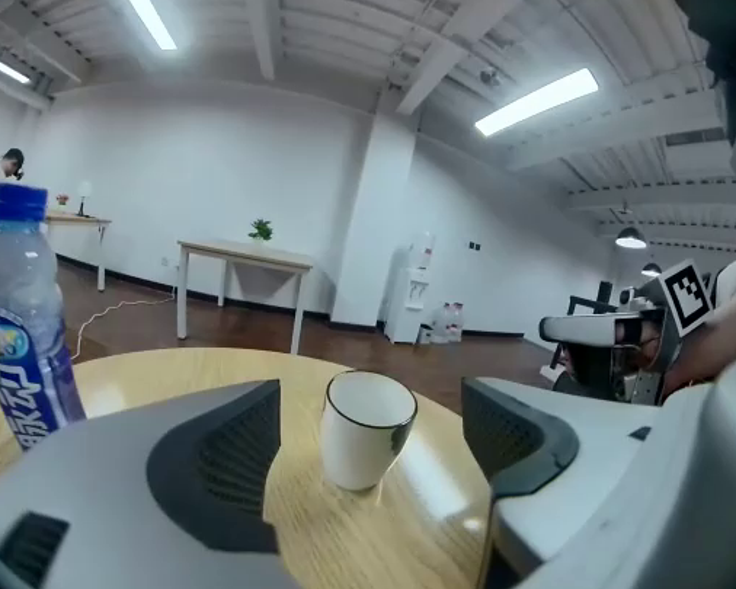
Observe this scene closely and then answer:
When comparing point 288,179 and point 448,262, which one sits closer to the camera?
point 288,179

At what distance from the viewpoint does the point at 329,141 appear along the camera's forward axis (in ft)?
6.815

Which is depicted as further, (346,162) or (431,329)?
(431,329)

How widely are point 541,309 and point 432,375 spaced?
3113mm

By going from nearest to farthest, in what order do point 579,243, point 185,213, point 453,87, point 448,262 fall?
point 453,87 → point 185,213 → point 448,262 → point 579,243

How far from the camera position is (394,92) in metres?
1.888

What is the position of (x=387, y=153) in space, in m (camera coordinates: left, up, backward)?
(-0.208, 1.529, -2.091)

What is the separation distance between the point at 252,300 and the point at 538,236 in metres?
4.364

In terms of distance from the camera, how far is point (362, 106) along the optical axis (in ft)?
6.434

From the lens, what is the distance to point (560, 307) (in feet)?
11.922

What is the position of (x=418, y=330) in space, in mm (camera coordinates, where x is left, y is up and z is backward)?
(-574, -425, -2496)

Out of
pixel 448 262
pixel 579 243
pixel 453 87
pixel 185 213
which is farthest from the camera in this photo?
pixel 579 243

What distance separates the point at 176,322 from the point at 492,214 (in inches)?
153.05

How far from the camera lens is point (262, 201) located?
2114mm

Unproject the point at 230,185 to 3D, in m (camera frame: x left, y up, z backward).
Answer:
(1.499, 1.142, -1.982)

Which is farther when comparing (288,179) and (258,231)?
(288,179)

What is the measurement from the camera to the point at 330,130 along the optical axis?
204.0 centimetres

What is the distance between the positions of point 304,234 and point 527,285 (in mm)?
3545

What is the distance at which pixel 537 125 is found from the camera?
171.6cm

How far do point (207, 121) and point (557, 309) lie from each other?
635.9cm

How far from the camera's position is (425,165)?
234.6 centimetres

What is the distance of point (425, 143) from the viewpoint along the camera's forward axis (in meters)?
2.266

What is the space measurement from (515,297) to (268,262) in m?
3.598
